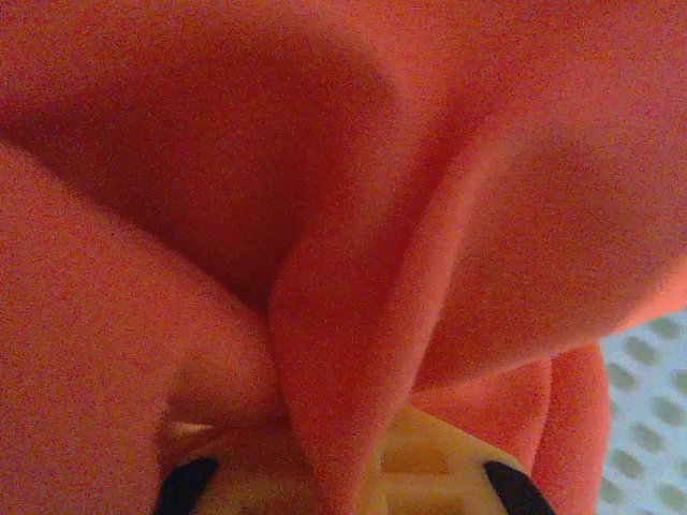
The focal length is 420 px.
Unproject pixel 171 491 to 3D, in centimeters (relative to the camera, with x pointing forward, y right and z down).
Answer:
(5.6, -2.3, 3.1)

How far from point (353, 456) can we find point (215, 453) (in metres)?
0.022

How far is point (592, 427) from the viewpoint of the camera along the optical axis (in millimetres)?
102

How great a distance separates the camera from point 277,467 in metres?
0.062

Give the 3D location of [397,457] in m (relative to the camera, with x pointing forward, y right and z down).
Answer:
(0.070, 0.009, 0.033)

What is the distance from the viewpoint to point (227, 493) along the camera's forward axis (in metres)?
0.056

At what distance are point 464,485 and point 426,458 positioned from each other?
0.043 ft

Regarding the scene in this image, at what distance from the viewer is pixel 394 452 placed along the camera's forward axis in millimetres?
70

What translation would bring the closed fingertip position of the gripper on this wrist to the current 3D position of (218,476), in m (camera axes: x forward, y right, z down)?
(-0.036, -0.019, 0.001)

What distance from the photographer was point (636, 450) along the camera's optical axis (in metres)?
0.118

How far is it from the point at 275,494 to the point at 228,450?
12mm

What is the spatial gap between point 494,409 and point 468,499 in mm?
48

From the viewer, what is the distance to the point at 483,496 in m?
0.055

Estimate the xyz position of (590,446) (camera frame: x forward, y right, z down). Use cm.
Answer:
(10.2, 6.0, 4.6)

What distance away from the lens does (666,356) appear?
117mm

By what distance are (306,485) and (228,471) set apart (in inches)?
0.47

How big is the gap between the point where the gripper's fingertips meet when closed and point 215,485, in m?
0.042

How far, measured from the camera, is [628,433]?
0.118 m

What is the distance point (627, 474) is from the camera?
11.8 cm
